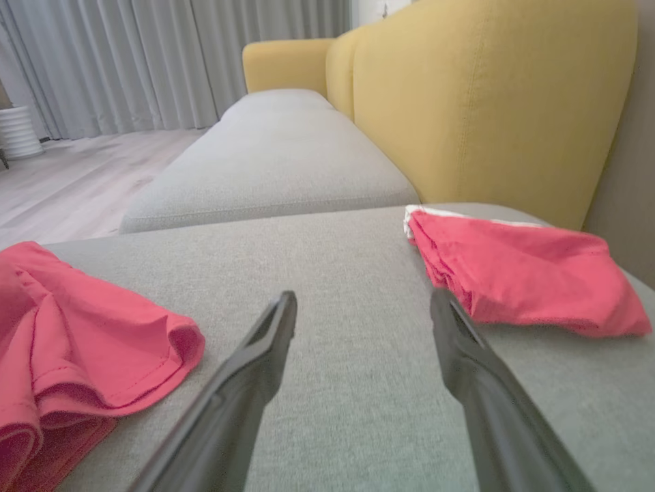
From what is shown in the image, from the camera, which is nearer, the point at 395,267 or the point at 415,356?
the point at 415,356

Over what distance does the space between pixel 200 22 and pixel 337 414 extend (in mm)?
3681

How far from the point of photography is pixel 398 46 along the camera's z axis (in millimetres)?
800

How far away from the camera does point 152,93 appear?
3.30 m

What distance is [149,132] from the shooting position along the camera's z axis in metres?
3.29

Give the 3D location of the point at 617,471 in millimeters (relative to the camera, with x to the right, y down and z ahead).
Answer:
(147, 114, 145)

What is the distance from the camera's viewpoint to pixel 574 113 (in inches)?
20.00

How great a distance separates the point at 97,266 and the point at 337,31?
136.82 inches

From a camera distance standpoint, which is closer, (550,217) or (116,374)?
(116,374)

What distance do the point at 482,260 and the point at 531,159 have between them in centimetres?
39.9

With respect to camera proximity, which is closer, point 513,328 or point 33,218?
point 513,328

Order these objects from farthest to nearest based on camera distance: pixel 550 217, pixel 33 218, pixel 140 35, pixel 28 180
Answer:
pixel 140 35 → pixel 28 180 → pixel 33 218 → pixel 550 217

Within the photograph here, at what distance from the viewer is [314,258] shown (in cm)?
32.9

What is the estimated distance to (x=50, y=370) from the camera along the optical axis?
173 mm

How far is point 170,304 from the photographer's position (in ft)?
0.90

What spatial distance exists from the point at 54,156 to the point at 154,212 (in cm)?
284.6

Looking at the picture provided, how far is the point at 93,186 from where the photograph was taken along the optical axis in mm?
1944

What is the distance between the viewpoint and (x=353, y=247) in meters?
0.35

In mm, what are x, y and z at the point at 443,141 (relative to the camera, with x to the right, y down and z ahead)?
(202, -181, 585)

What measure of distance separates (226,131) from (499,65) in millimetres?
829

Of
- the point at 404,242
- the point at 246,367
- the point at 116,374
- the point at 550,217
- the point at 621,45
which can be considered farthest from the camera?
the point at 550,217

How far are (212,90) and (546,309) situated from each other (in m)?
3.64

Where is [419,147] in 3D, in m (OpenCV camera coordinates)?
(0.188, -0.199, 0.682)
